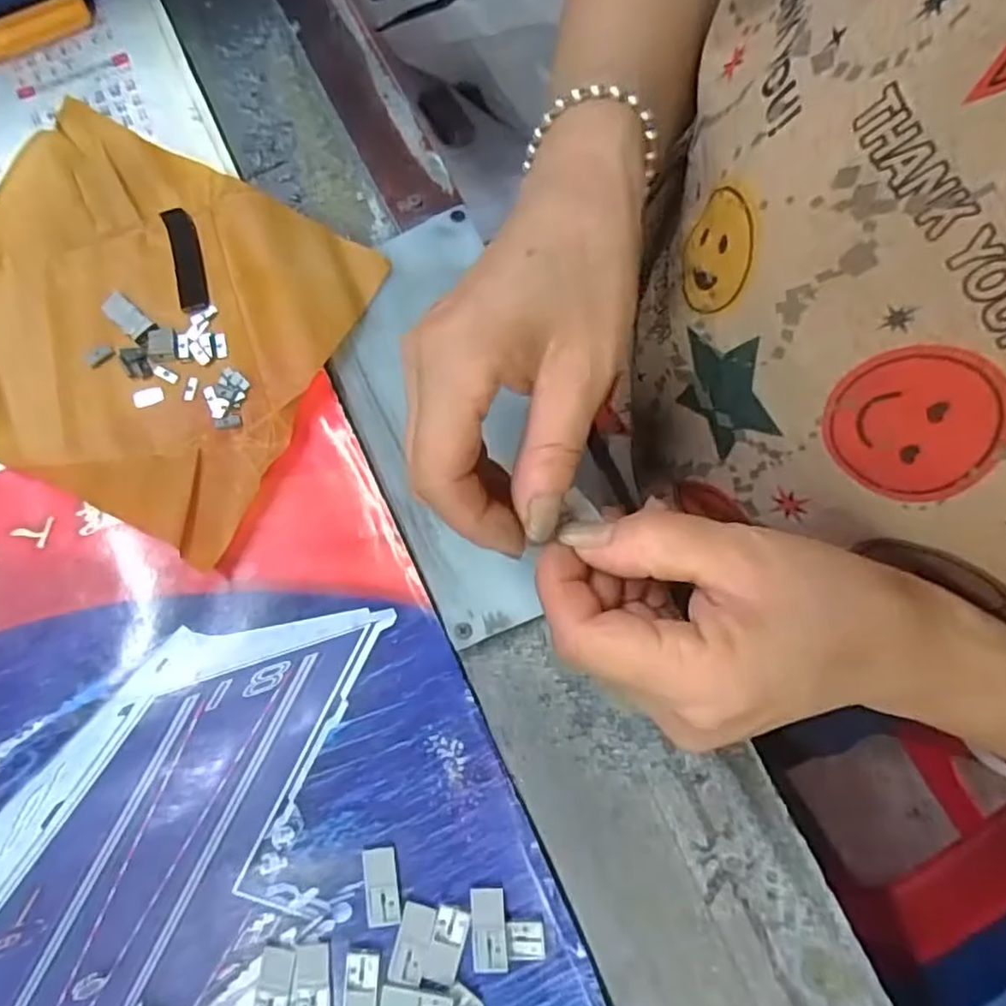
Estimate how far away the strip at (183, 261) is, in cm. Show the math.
Edges: (175, 208), (198, 313)
Physical size ≈ 5.4 cm
Size in pixels = √((198 − 175)² + (313 − 208)²) = 107 px
Focal length ≈ 660 px
Depth = focal length × physical size / size in pixels = 660 × 5.4 / 107 = 33.3 cm
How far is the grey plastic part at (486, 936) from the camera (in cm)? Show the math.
Edges: (487, 887), (490, 974)
Physical size ≈ 3.5 cm
Size in pixels = √((490 − 487)² + (974 − 887)²) = 87 px
Depth = focal length × physical size / size in pixels = 660 × 3.5 / 87 = 26.6 cm
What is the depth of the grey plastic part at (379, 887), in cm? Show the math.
Edges: (377, 847), (385, 928)
Physical size ≈ 3.3 cm
Size in pixels = √((385 − 377)² + (928 − 847)²) = 81 px
Depth = focal length × physical size / size in pixels = 660 × 3.3 / 81 = 26.9 cm
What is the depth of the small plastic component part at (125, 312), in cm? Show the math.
Edges: (106, 297), (146, 333)
Physical size ≈ 2.6 cm
Size in pixels = √((146 − 106)² + (333 − 297)²) = 54 px
Depth = focal length × physical size / size in pixels = 660 × 2.6 / 54 = 31.8 cm
